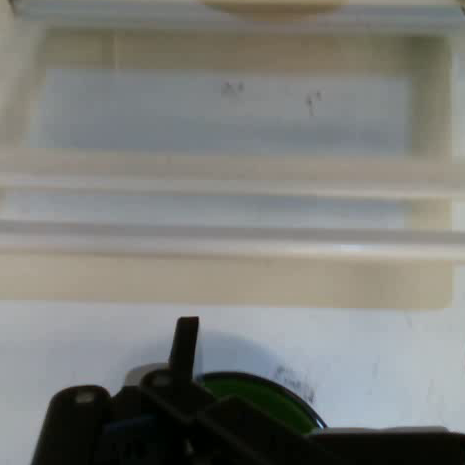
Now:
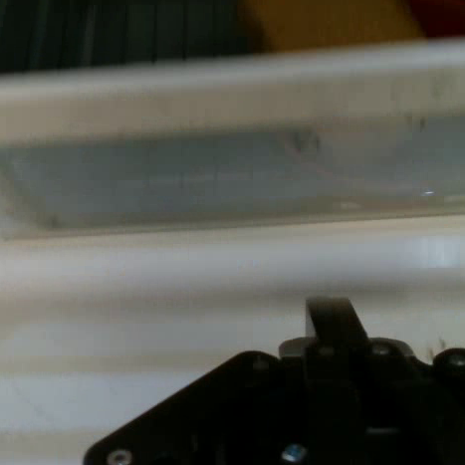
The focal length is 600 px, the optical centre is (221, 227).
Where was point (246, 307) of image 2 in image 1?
[183, 63]
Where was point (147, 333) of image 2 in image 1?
[108, 76]
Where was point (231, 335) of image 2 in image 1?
[170, 81]
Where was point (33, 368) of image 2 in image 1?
[20, 93]
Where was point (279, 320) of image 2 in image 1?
[206, 73]
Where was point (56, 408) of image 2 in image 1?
[38, 120]
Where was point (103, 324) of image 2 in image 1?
[74, 67]
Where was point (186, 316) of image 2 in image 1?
[138, 66]
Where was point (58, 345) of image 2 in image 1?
[39, 79]
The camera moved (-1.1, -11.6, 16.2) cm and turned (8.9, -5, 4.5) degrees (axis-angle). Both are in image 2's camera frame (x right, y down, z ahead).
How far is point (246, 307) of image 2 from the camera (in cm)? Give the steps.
Match in image 1: (183, 63)
Lens distortion: small
Without the rotation = (183, 63) rotated by (-8.9, 5, -4.5) degrees = (227, 161)
Shift in y = 161 − 307 = -146 px
Pixels from centre = 161 − 227 = -66 px
Depth = (focal length × move down − pixels from centre × move ahead) / shift = (600 × (-11.6) − (-66) × 16.2) / (-146) = (-6960 − (-1069.2)) / (-146) = -5890.8 / (-146) = 40.3 cm
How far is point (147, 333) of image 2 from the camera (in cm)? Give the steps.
Match in image 1: (108, 76)
Lens distortion: small
Without the rotation = (108, 76) rotated by (-8.9, 5, -4.5) degrees = (156, 180)
Shift in y = 180 − 333 = -153 px
Pixels from centre = 180 − 227 = -47 px
Depth = (focal length × move down − pixels from centre × move ahead) / shift = (600 × (-11.6) − (-47) × 16.2) / (-153) = (-6960 − (-761.4)) / (-153) = -6198.6 / (-153) = 40.5 cm
